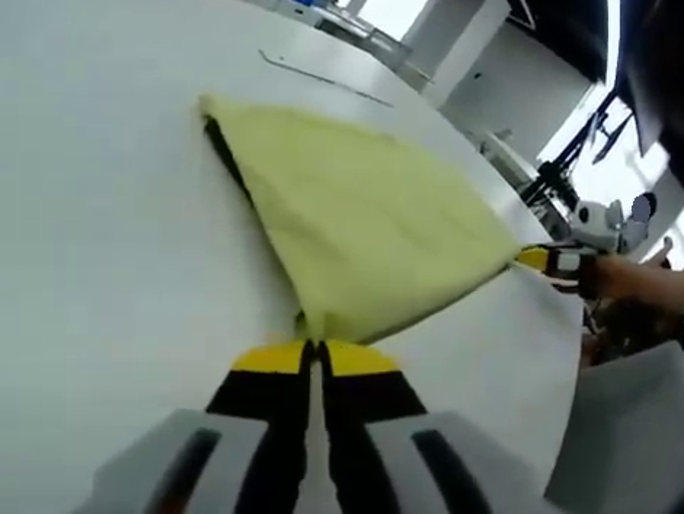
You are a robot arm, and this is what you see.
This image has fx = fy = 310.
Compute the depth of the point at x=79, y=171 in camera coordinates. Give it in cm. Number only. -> 11.2
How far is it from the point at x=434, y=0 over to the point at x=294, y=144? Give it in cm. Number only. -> 600.1
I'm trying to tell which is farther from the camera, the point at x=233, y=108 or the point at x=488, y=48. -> point at x=488, y=48
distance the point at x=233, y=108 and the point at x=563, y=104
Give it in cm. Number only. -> 520.4
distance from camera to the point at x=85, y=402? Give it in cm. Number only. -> 6.9
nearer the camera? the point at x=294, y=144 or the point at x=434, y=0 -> point at x=294, y=144
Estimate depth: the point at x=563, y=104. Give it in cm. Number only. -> 337.3
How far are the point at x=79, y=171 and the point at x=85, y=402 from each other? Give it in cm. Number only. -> 11.7
